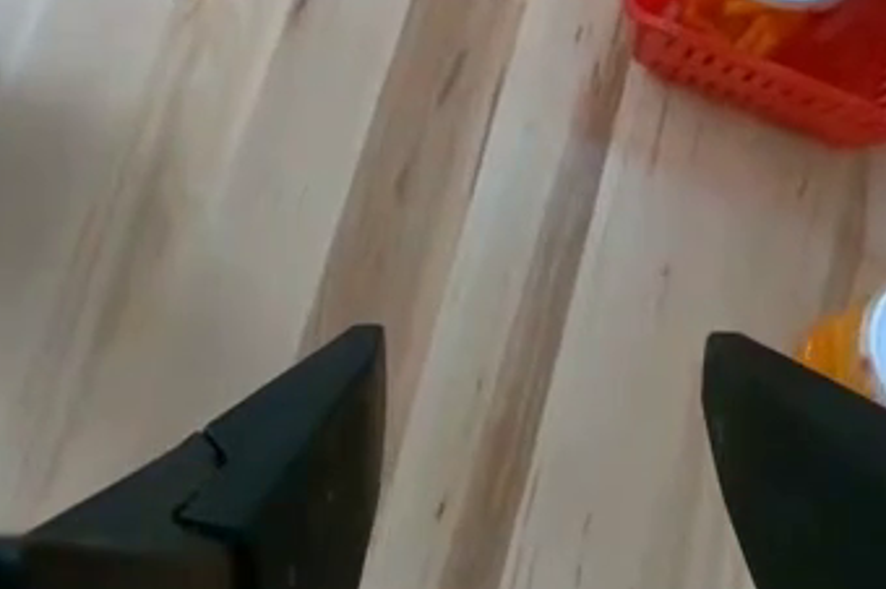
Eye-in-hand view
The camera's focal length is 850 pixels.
Prompt: Up-down offset from the TCP line to the basket @ (845,45), per the wrist camera, in cm?
Response: Up 1.1 cm.

Prompt: How much approach distance remains between the fingertips and the basket @ (845,45)?
(A) 10.8 cm
(B) 23.4 cm
Response: B

Prompt: The gripper needs to line up with the basket @ (845,45); what side-to-side move does that take?
(A) left 13.0 cm
(B) right 13.0 cm
Response: B

